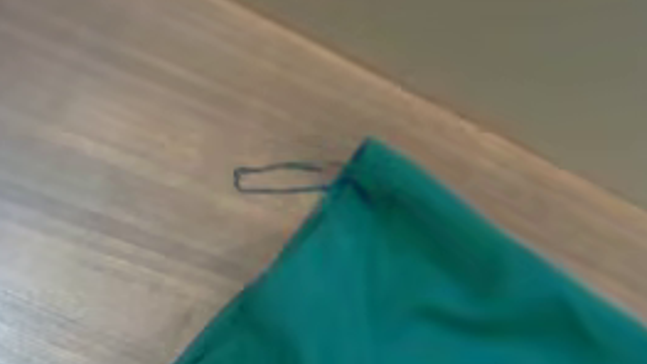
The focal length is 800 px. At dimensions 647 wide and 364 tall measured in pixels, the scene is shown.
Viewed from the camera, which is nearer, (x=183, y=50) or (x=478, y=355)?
(x=478, y=355)

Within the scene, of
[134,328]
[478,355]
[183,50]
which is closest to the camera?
[134,328]

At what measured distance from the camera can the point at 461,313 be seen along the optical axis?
647mm

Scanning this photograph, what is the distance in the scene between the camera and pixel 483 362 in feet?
2.08

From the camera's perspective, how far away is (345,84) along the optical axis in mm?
732

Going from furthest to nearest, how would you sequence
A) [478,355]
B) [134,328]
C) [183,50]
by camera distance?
[183,50], [478,355], [134,328]

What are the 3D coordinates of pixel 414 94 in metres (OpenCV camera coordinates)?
(0.086, -0.080, 0.750)

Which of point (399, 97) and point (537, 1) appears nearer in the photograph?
point (537, 1)

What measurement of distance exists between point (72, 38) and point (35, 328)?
245 mm

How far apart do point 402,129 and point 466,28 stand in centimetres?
10.9

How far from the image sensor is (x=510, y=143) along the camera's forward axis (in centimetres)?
75.6

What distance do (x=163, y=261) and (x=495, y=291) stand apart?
0.27 m

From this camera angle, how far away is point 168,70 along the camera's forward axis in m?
0.69

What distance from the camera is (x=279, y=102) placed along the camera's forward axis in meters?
0.70

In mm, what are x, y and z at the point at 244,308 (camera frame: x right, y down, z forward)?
(-58, 95, 597)

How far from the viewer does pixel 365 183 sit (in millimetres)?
674

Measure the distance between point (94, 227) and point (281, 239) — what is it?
13.9cm

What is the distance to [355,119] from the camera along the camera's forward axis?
2.354 ft

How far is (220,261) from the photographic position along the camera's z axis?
0.61 m

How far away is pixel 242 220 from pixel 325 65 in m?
0.18

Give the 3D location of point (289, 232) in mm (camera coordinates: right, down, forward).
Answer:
(-27, 41, 644)

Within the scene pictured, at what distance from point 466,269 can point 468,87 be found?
0.562ft
